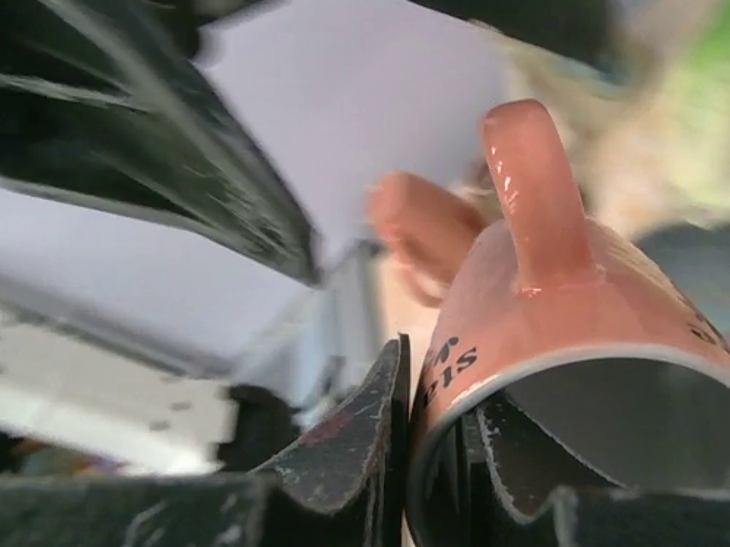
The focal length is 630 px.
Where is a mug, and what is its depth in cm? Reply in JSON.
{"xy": [427, 225], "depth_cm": 53.5}
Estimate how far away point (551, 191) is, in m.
0.116
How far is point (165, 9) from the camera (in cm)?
14.7
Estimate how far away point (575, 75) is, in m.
0.498
